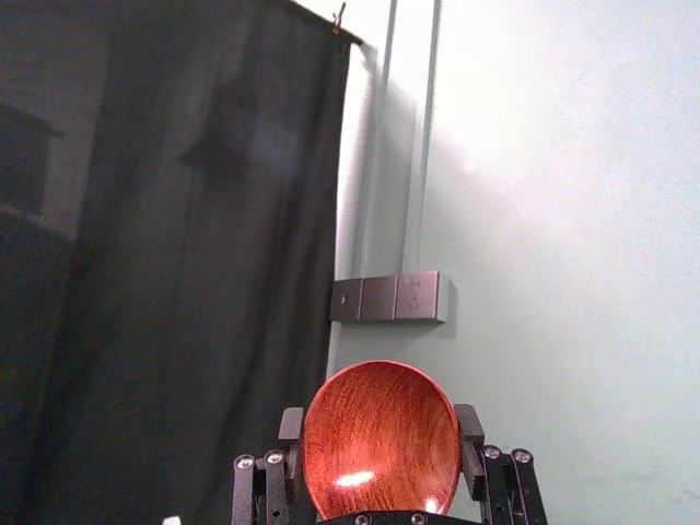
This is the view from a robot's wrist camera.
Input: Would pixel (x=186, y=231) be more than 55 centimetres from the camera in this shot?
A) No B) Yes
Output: B
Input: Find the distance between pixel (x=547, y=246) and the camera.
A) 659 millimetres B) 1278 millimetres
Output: A
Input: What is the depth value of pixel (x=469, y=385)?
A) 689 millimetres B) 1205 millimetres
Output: A
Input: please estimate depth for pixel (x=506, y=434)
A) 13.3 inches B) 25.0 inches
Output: B
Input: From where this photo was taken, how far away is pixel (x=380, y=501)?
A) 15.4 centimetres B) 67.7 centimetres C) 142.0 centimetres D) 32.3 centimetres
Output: A
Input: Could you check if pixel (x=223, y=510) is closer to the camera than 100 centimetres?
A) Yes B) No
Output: A
